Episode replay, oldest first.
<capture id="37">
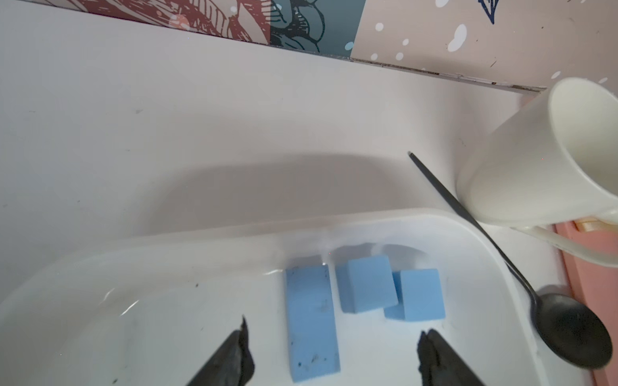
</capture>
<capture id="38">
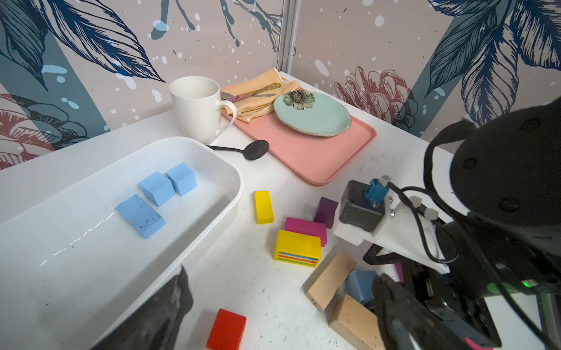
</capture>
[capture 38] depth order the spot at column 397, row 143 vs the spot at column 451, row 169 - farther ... the spot at column 397, row 143
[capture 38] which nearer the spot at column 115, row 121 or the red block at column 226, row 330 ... the red block at column 226, row 330
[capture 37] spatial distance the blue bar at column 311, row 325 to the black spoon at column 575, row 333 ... 20.9cm
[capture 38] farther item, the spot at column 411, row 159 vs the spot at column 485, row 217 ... the spot at column 411, row 159
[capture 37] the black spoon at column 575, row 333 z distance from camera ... 19.2cm
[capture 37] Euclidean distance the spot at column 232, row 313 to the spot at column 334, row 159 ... 13.2cm
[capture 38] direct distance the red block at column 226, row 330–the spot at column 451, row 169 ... 22.3cm
